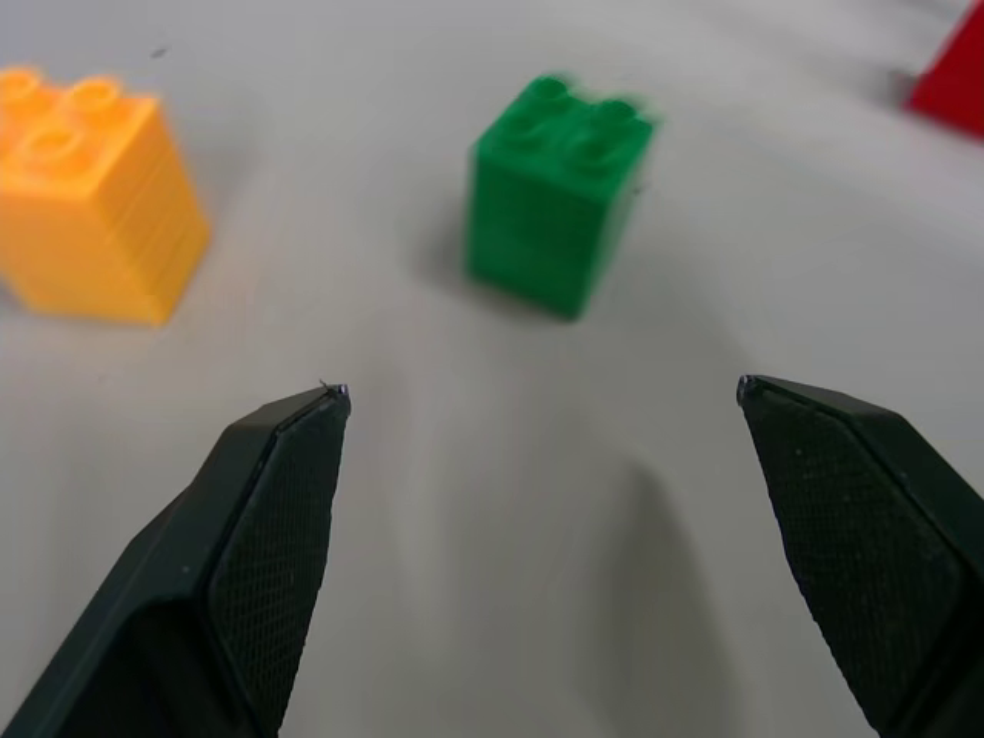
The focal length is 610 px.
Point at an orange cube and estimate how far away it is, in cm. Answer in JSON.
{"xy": [96, 197], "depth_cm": 11.5}
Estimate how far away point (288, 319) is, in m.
0.15
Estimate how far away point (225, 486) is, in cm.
6.6
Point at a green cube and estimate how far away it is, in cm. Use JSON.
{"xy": [558, 194], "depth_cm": 12.4}
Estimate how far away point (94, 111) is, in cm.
12.0
